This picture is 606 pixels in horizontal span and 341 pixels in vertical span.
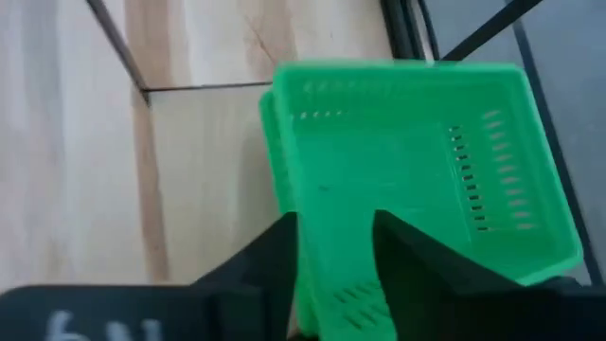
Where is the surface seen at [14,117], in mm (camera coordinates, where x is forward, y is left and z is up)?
(204, 195, 36)

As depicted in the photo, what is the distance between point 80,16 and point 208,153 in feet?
0.519

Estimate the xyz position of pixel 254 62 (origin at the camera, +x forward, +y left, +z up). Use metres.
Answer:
(0.254, 0.043, 0.090)

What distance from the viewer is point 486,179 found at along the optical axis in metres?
0.201

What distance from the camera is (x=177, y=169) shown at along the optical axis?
0.594ft

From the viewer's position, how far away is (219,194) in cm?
18.4

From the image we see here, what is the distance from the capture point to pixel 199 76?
241 mm

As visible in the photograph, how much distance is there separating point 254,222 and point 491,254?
0.480 ft

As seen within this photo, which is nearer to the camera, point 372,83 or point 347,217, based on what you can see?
point 372,83

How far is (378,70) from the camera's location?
15.5cm

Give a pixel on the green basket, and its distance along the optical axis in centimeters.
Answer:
(407, 170), 21.1 centimeters

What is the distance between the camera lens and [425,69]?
0.162m

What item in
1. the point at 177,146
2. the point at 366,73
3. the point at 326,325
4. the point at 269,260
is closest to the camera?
the point at 269,260

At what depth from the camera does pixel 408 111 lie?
0.640 ft

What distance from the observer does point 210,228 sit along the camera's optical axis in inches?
7.05

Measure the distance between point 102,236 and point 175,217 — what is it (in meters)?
0.069

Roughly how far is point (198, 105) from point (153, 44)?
0.090 meters

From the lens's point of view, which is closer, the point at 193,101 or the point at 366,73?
the point at 366,73
